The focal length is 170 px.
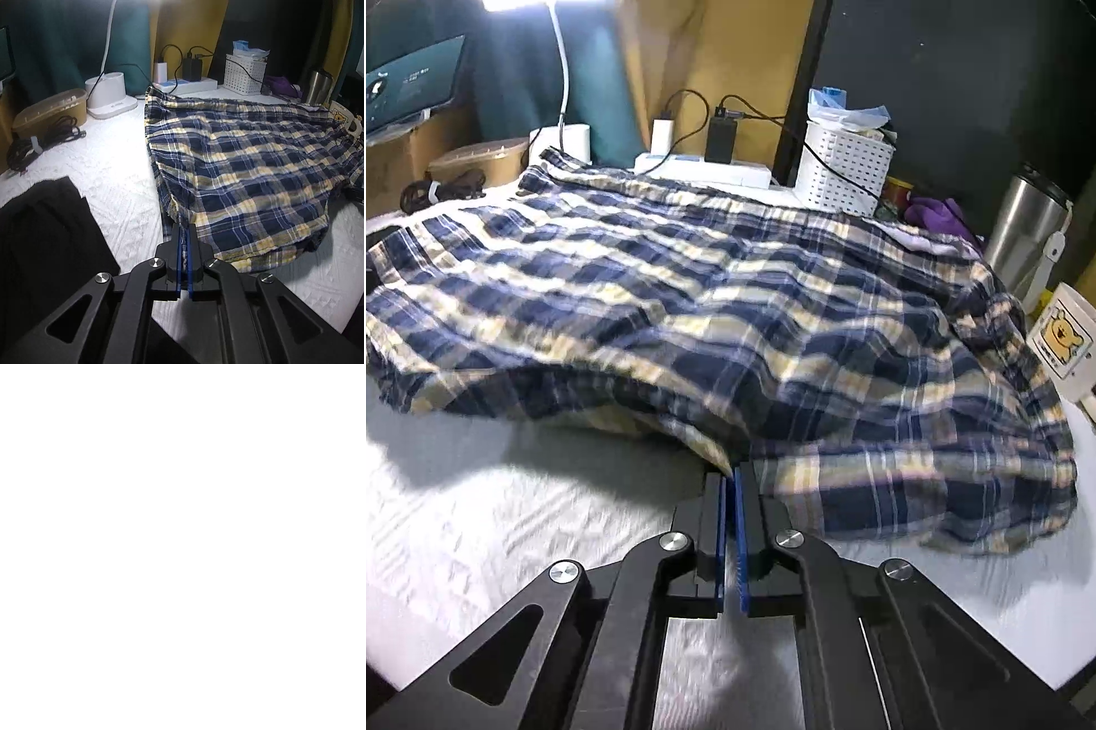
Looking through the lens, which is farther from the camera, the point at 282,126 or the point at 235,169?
the point at 282,126

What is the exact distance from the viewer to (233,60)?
15.19 inches

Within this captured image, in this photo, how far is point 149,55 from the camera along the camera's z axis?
305 mm

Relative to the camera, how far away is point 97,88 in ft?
0.915

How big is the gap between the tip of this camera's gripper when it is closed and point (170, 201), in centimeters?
3.0

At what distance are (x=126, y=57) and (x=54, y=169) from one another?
269mm

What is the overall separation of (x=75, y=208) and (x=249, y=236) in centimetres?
16.4

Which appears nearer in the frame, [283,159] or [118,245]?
[118,245]

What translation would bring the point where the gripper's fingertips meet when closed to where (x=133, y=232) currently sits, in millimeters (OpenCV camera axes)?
(-45, 8, 18)

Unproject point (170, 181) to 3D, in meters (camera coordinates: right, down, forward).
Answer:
(-0.011, 0.000, 0.161)

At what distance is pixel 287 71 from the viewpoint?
1.866 feet

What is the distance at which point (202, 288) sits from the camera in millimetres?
64

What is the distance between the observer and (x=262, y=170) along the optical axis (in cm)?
19.1

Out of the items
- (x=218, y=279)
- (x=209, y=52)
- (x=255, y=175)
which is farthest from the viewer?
(x=209, y=52)

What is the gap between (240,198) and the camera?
0.160m

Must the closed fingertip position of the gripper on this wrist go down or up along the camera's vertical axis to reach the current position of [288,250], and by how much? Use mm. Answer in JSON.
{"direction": "down", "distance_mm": 20}

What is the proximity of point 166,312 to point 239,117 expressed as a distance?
0.310 metres

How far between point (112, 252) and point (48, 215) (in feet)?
0.234

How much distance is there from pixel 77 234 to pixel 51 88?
34.7cm

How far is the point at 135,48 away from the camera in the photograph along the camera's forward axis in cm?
26.7

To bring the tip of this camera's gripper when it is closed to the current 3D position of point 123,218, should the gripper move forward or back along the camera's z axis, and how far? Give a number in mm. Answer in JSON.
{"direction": "forward", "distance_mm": 26}

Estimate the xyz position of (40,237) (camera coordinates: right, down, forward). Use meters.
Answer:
(-0.127, 0.049, 0.109)

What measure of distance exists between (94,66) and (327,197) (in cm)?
47.1

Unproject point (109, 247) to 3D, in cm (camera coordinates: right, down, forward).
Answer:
(-6.4, 5.7, 13.5)

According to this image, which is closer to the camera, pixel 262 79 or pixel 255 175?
pixel 255 175

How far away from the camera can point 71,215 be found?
0.137m

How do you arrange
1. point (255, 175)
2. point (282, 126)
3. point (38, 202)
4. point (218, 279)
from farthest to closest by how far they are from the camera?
point (282, 126) → point (255, 175) → point (38, 202) → point (218, 279)
